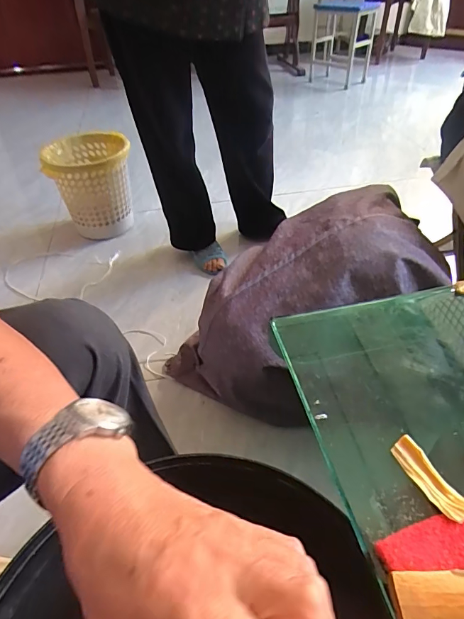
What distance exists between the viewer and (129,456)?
0.243m

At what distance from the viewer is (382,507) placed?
301 mm

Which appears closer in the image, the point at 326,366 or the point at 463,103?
the point at 326,366

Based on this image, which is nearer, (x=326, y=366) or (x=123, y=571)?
(x=123, y=571)

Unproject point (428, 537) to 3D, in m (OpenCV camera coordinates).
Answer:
(0.136, 0.158, 0.280)

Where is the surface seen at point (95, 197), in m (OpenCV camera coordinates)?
(-0.402, -0.330, 1.191)

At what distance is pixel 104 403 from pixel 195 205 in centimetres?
89.2

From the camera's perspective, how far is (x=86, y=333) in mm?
358

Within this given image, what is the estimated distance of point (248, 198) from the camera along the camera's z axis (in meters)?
1.259

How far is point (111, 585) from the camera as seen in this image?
0.588 ft

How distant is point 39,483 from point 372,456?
0.817ft

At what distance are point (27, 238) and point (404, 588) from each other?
135.1 centimetres

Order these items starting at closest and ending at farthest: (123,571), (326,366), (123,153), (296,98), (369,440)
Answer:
(123,571), (369,440), (326,366), (123,153), (296,98)

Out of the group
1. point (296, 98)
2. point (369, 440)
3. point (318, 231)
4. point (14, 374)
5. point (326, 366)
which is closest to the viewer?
point (14, 374)

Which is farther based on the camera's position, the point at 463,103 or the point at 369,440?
the point at 463,103

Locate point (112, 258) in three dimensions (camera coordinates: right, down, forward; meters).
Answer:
(-0.371, -0.159, 1.256)

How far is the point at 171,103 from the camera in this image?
0.852 metres

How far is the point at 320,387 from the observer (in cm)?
38.5

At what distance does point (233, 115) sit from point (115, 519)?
1.018 metres

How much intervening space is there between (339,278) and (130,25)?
0.581 m

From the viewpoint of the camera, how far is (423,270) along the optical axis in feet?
2.107

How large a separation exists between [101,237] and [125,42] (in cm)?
66.6

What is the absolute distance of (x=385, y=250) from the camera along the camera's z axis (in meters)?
0.647
